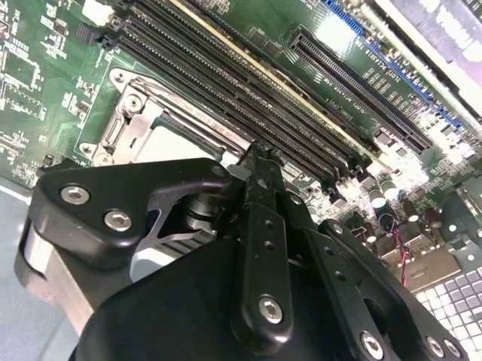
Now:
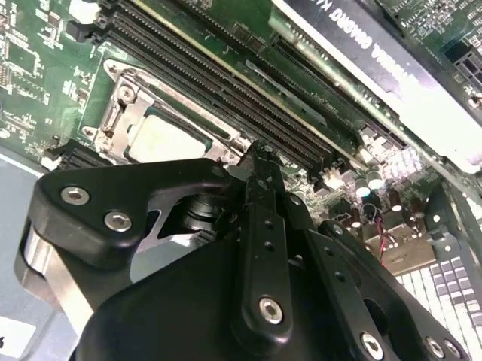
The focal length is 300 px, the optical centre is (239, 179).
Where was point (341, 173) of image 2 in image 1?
[359, 181]
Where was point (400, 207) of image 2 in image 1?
[416, 218]
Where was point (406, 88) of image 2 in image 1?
[469, 57]
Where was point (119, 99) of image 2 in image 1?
[124, 111]
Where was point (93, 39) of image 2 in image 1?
[103, 43]
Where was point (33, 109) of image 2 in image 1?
[26, 126]
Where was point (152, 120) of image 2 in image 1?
[159, 132]
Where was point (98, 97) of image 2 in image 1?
[100, 110]
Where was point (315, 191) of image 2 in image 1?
[332, 202]
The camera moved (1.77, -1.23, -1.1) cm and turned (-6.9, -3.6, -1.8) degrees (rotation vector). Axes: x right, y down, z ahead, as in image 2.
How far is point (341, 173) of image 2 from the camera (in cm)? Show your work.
Same point in image 1: (359, 181)
Lens distortion: small
With the camera's turn undone = (359, 181) rotated by (6.9, 3.6, 1.8) degrees = (383, 148)
Parallax in x = 383 − 341 = 42 px
Pixels from centre = 383 − 239 = 144 px
Depth = (focal length × move right − pixels from centre × move ahead) ÷ parallax = (300 × 1.77 − 144 × (-1.1)) ÷ 42 = (531 − (-158.4)) ÷ 42 = 689.4 ÷ 42 = 16.4 cm
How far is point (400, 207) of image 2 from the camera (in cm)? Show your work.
Same point in image 1: (416, 218)
Lens distortion: small
With the camera's turn undone = (416, 218) rotated by (6.9, 3.6, 1.8) degrees = (440, 188)
Parallax in x = 440 − 400 = 40 px
Pixels from centre = 440 − 239 = 201 px
Depth = (focal length × move right − pixels from centre × move ahead) ÷ parallax = (300 × 1.77 − 201 × (-1.1)) ÷ 40 = (531 − (-221.1)) ÷ 40 = 752.1 ÷ 40 = 18.8 cm
